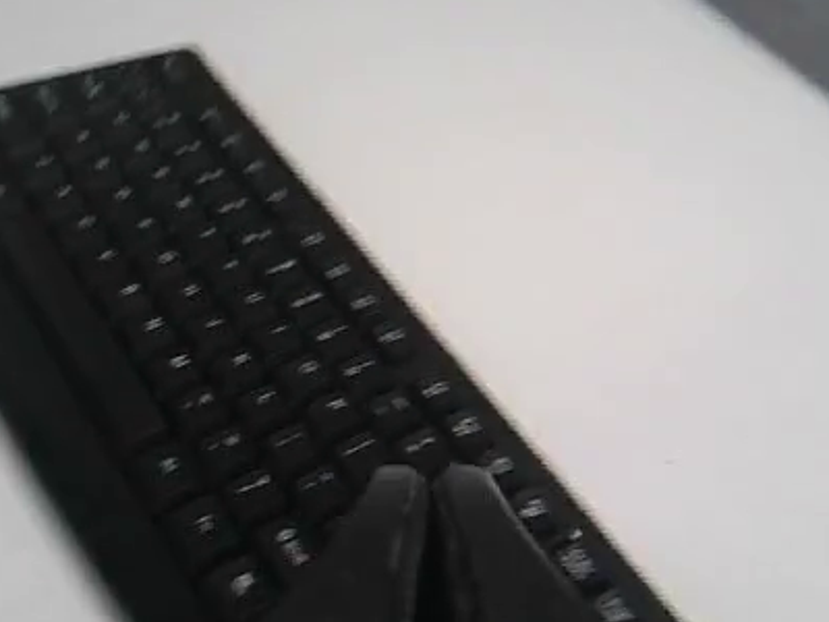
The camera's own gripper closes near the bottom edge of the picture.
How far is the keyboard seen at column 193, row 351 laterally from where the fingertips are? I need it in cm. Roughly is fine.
8 centimeters to the left
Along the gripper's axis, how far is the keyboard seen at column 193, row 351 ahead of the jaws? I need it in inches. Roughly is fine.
9 inches
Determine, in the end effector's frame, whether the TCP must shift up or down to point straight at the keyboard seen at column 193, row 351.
down
